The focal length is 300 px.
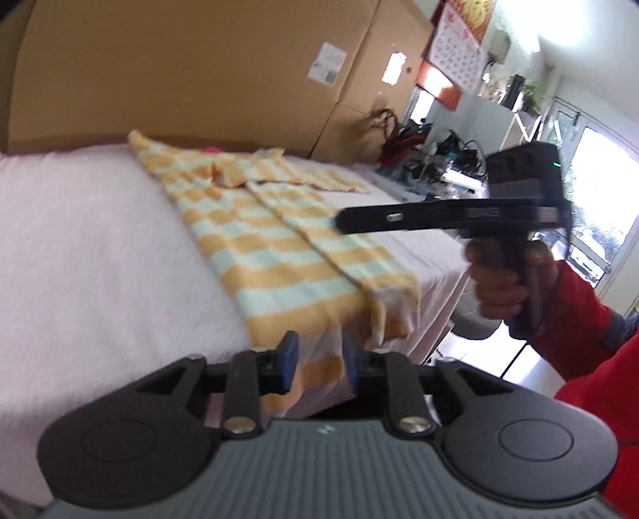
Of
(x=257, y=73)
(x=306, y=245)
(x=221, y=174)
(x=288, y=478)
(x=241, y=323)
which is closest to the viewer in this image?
(x=288, y=478)

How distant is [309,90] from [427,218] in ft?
1.721

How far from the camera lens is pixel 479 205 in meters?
0.167

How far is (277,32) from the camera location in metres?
0.421

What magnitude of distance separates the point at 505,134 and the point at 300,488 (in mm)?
1373

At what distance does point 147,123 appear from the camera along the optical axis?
1.286ft

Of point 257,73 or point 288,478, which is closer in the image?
point 288,478

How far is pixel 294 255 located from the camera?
292 millimetres

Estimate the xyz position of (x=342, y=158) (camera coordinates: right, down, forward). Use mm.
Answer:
(40, -287, 775)

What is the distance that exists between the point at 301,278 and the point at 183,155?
319 mm

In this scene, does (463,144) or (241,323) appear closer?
(241,323)

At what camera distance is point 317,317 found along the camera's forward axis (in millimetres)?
231

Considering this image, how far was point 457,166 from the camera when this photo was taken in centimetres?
100.0

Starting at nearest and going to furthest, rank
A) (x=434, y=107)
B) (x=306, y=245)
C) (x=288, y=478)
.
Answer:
(x=288, y=478) → (x=306, y=245) → (x=434, y=107)

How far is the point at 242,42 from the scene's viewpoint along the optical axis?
0.398 metres

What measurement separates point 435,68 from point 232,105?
721 millimetres

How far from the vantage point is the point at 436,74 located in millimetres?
815

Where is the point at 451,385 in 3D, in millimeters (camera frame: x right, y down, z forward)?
(35, 34, 74)

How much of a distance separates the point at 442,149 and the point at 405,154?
0.376 metres

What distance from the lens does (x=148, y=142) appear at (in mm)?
389

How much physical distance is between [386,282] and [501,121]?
1.172 metres

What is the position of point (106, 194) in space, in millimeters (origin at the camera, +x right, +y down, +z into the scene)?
(-253, -80, 263)

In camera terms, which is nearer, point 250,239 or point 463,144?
point 250,239
